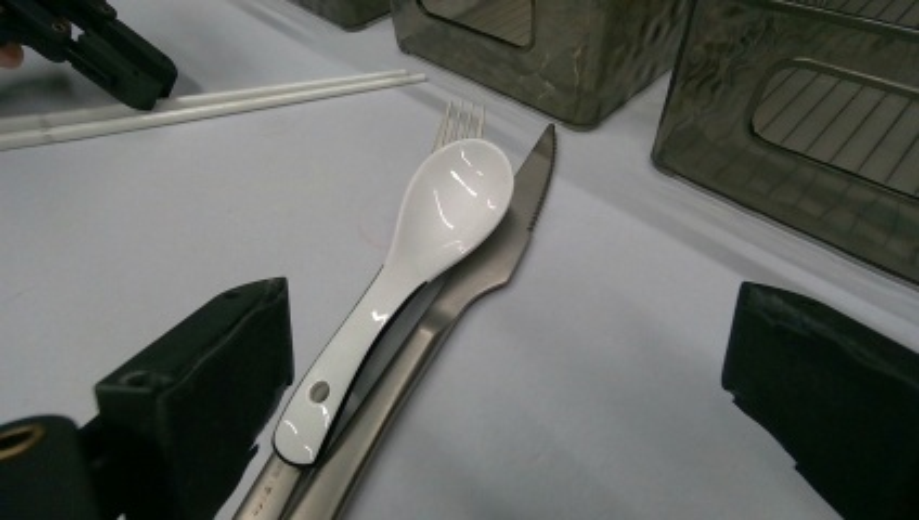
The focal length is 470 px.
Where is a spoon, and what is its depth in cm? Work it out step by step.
Location: (460, 187)
Edge pixels: (274, 441), (495, 146)
Span in pixels = sqrt((495 - 274)**2 + (441 - 146)**2) = 369 px
True span ~ 13.2 cm
Depth = focal length * true span / span in pixels = 470 * 13.2 / 369 = 16.8 cm
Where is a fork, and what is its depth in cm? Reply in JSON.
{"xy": [269, 492], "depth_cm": 13.5}
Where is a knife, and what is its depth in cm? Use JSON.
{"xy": [480, 276], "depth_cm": 17.8}
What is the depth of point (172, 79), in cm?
27.5
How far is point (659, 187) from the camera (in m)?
0.200
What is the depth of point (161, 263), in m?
0.200
